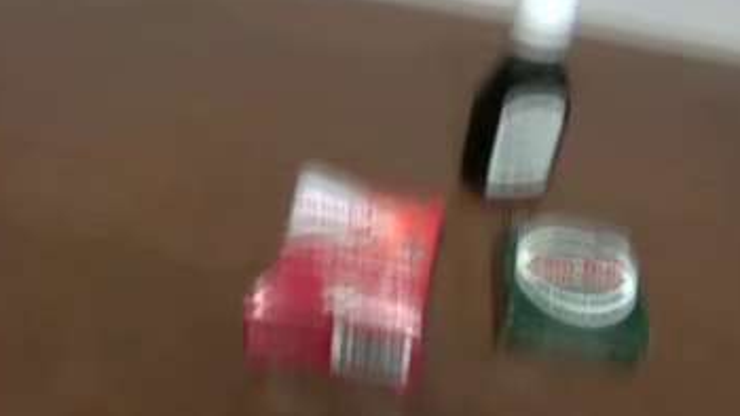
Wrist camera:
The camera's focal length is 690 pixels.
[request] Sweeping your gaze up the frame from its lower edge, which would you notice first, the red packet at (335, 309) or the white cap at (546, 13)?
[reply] The red packet
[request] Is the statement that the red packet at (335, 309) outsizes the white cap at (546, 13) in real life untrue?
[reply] No
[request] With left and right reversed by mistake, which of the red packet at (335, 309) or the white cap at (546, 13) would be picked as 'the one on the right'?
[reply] The red packet
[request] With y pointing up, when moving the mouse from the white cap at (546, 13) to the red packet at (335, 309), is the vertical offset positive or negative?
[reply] Negative
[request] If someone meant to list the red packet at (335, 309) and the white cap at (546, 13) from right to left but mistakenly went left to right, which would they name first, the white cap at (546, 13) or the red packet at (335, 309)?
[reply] The red packet
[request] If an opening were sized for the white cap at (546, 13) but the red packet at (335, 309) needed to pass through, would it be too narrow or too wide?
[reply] Too narrow
